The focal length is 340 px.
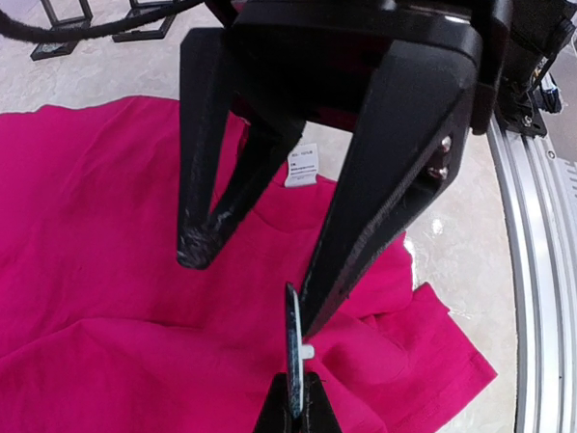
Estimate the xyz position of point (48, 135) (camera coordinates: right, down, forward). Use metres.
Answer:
(-0.239, -0.081, 0.275)

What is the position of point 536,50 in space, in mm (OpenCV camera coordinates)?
(264, -177, 265)

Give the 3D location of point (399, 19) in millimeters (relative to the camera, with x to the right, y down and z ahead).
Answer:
(25, -45, 66)

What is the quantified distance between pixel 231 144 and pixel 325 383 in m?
0.195

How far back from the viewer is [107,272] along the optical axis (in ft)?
0.726

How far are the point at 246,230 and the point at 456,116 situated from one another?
7.49 inches

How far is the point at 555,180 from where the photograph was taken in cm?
28.3

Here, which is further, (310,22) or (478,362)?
(478,362)

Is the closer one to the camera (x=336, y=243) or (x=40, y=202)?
(x=336, y=243)

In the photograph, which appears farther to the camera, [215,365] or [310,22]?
[215,365]

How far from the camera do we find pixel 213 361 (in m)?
0.202

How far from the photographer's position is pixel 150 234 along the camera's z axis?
235 millimetres

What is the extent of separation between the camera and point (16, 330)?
19.5 cm

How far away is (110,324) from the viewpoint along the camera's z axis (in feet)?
0.671

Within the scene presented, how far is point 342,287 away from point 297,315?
0.015 metres

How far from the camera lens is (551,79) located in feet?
1.164

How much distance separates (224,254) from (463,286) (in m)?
0.180

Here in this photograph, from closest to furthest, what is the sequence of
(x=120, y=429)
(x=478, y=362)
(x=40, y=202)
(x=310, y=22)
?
(x=310, y=22) < (x=120, y=429) < (x=478, y=362) < (x=40, y=202)

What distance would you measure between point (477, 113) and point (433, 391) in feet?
0.614

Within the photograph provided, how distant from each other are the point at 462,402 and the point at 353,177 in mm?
209

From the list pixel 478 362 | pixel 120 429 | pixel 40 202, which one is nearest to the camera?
pixel 120 429

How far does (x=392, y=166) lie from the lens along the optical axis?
68mm

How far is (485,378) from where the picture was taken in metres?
0.196
